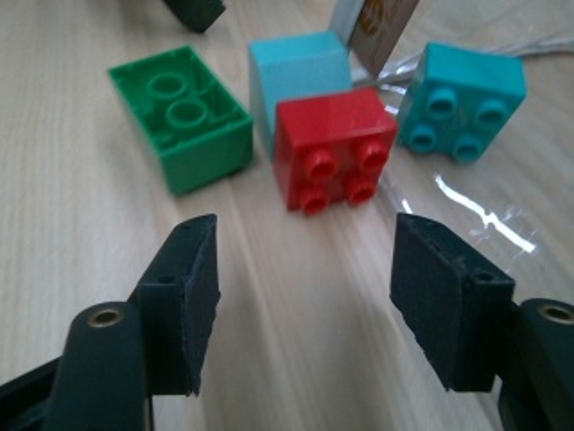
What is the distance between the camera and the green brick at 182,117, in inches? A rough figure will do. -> 5 inches, roughly.
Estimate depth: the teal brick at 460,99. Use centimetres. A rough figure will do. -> Somewhere near 13 centimetres.
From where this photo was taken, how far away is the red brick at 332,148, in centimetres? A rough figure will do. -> Roughly 11 centimetres.
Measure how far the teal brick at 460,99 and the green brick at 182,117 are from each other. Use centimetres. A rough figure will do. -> Estimated: 9 centimetres.
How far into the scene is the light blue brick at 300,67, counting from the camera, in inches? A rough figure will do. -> It's 5 inches away.
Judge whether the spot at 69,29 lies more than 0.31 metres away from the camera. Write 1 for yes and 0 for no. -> 0
